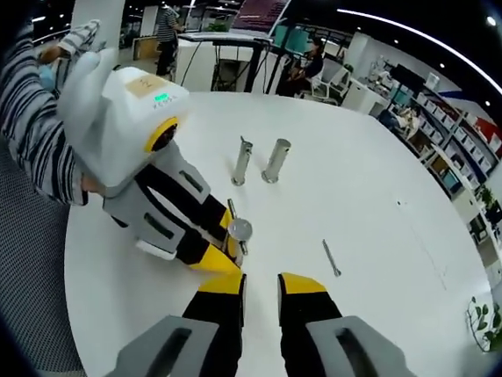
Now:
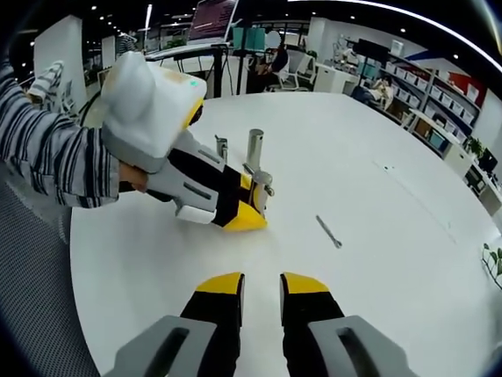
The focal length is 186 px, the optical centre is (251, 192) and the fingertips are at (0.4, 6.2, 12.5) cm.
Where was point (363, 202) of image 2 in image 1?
[370, 234]
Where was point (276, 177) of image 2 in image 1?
[292, 191]
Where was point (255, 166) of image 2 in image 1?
[274, 177]
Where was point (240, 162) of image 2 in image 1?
[260, 169]
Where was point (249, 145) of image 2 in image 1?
[272, 154]
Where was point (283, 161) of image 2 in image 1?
[301, 175]
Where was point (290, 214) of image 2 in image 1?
[298, 233]
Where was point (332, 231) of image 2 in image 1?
[334, 258]
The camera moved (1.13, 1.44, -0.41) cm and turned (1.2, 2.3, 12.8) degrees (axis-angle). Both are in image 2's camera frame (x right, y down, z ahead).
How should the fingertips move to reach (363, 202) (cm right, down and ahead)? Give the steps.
In image 1: (370, 234)
Lens distortion: too large to triangulate
Depth by eye ≈ 25.7 cm
Right of the camera ≈ 17.7 cm
Down from the camera ≈ 1.7 cm
Offset = (right, down, depth) - fingertips = (17.7, 1.7, 25.7) - (0.4, 6.2, 12.5) = (17.3, -4.5, 13.2) cm
Between the fingers? no
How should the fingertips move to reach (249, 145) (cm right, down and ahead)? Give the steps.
In image 1: (272, 154)
Lens distortion: small
Corrected for the turn = (272, 154) rotated by (-1.2, -2.3, -12.8) degrees = (256, 155)
Parallax in y = 155 - 145 = 10 px
Pixels from centre = 155 - 192 = -37 px
Depth = (focal length * move down - pixels from centre * move ahead) / parallax = (186 * 1.44 - (-37) * (-0.41)) / 10 = (267.84 - 15.17) / 10 = 252.67 / 10 = 25.3 cm
Right of the camera = (x - centre x) * depth / focal length = (249 - 251) * 25.3 / 186 = -0.3 cm
Down from the camera = (y - centre y) * depth / focal length = (145 - 192) * 25.3 / 186 = -6.4 cm
Offset = (right, down, depth) - fingertips = (-0.3, -6.4, 25.3) - (0.4, 6.2, 12.5) = (-0.7, -12.6, 12.8) cm
Between the fingers? no
